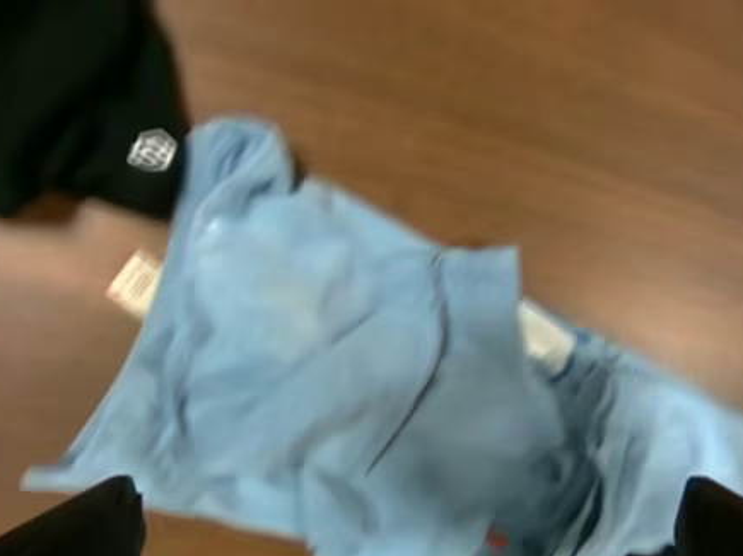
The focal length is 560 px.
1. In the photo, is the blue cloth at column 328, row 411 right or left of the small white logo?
right
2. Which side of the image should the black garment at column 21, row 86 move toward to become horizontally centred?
right
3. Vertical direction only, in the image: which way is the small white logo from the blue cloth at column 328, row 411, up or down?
up
